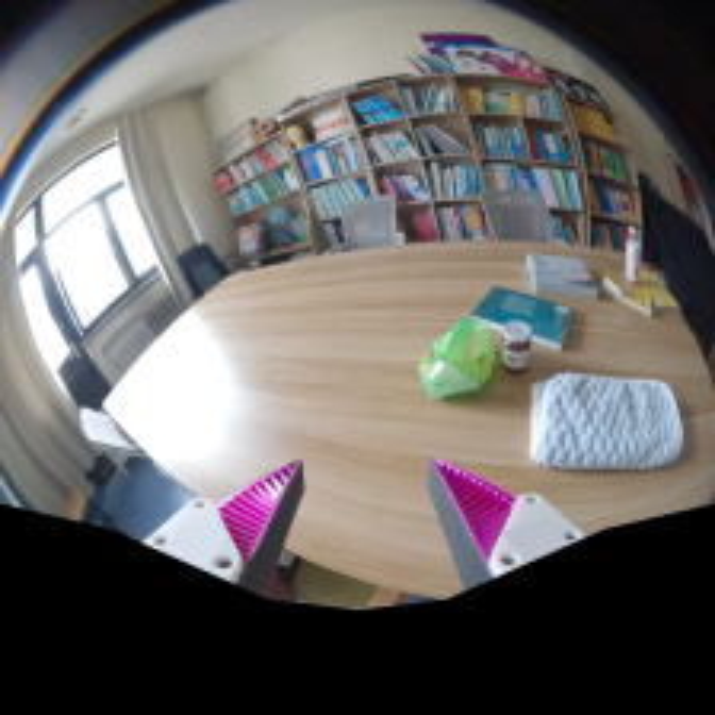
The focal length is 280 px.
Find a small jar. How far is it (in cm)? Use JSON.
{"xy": [518, 343], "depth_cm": 43.6}
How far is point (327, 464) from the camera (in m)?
0.453
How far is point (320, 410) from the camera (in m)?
0.559
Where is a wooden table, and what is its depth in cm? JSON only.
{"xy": [304, 368], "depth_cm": 68.6}
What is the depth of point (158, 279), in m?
1.884
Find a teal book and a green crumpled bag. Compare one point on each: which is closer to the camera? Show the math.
Teal book: pixel (525, 314), depth ≈ 57.7 cm
Green crumpled bag: pixel (461, 355), depth ≈ 48.4 cm
Compare the depths: 48.4 < 57.7
Closer: green crumpled bag
